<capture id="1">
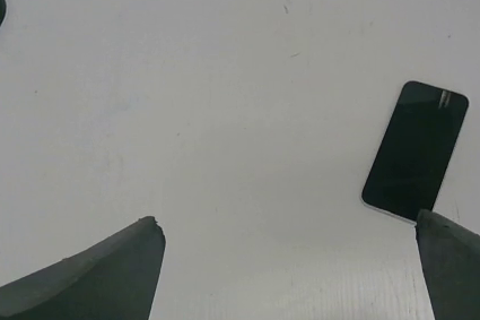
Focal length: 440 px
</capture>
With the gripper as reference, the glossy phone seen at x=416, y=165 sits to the right.
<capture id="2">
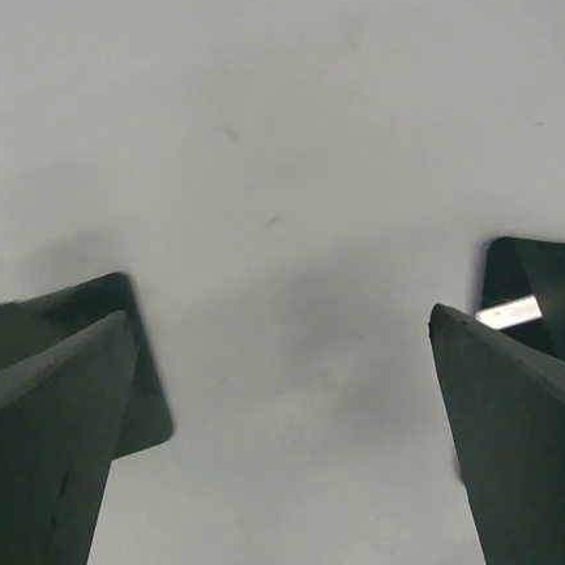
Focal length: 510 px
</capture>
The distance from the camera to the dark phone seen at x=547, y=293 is 11 inches.
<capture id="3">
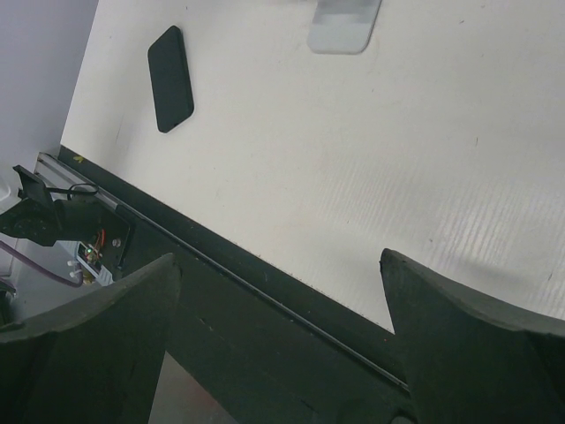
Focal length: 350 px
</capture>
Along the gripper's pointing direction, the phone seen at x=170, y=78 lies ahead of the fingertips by 15 inches.
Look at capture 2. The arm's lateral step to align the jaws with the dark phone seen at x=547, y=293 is 6 inches right.
